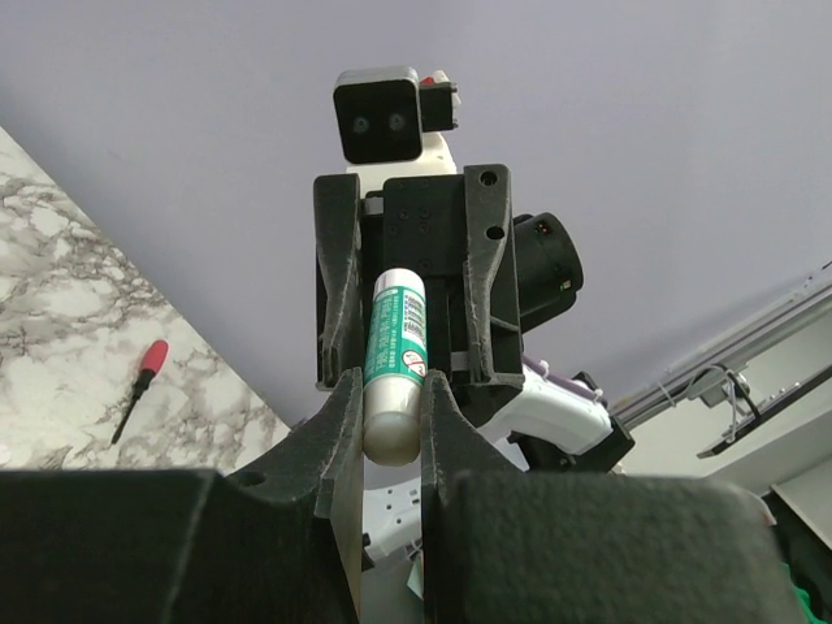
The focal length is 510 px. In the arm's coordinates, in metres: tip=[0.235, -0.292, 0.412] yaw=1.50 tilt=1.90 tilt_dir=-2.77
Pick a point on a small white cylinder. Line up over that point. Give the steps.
Small white cylinder: at (397, 345)
Going straight down, the gripper lands at: (397, 382)
Error right in the image ≈ -0.006 m
Error up in the image ≈ 0.010 m
Image right, in the arm's axes = (cos(yaw), sin(yaw)) = (cos(1.50), sin(1.50)) = (0.071, 0.997)
Image up, in the arm's axes = (-sin(yaw), cos(yaw)) = (-0.997, 0.071)
Move = error right × image right + error up × image up = -0.006 × (0.071, 0.997) + 0.010 × (-0.997, 0.071) = (-0.010, -0.005) m
Target = tip + move = (0.235, -0.292) + (-0.010, -0.005) = (0.225, -0.297) m
Distance to move = √((-0.010)² + (-0.005)²) = 0.011 m
Lined up before moving (within 0.02 m)? 0.011 < 0.02, so yes
